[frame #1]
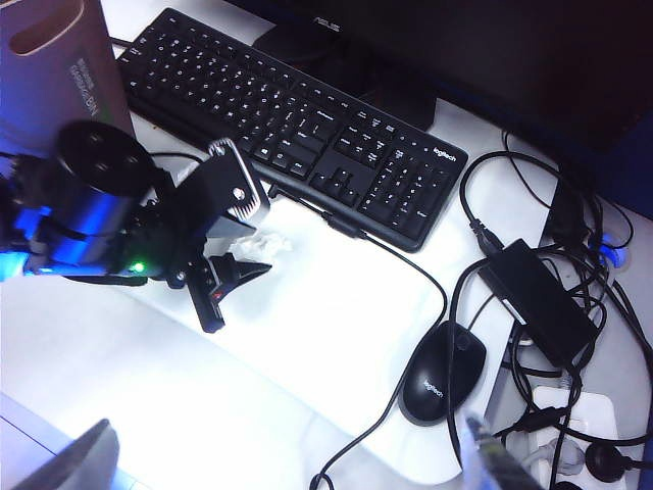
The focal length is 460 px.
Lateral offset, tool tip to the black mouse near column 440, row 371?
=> right: 104 mm
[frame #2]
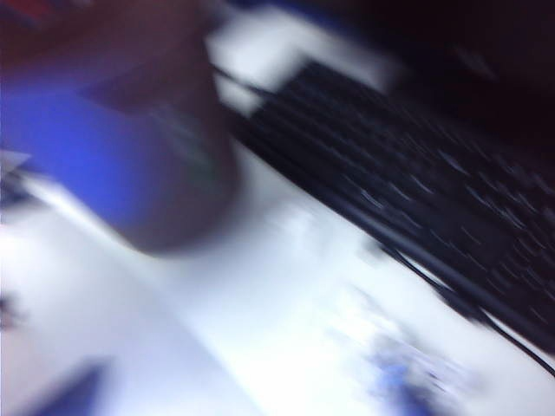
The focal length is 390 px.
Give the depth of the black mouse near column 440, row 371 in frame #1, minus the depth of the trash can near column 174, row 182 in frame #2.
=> 117 mm
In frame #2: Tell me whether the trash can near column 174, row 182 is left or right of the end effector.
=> left
